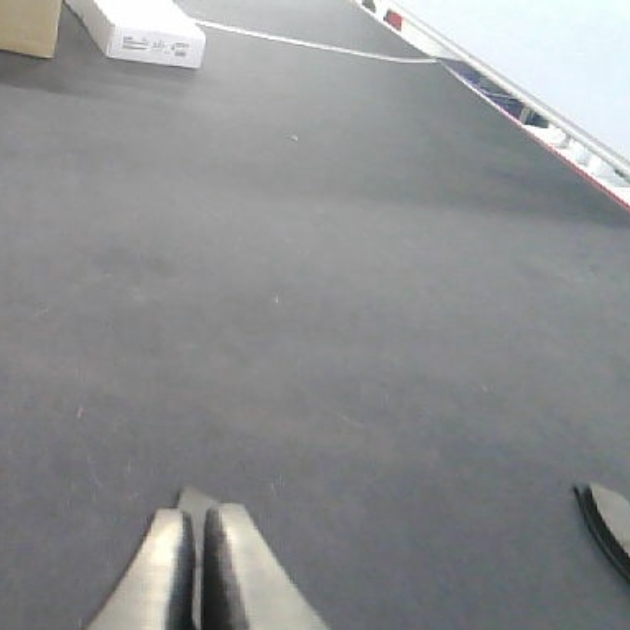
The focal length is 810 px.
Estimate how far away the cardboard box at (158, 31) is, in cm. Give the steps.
Actual span ≈ 18.0 cm
Edge pixels: (82, 22), (204, 37)
Apparent span = √((204 − 82)² + (37 − 22)²) = 123 px
Depth = focal length × actual span ÷ apparent span = 810 × 18.0 ÷ 123 = 118.5 cm
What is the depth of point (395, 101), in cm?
126.5
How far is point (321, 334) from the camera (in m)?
0.65
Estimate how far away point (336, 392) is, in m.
0.58
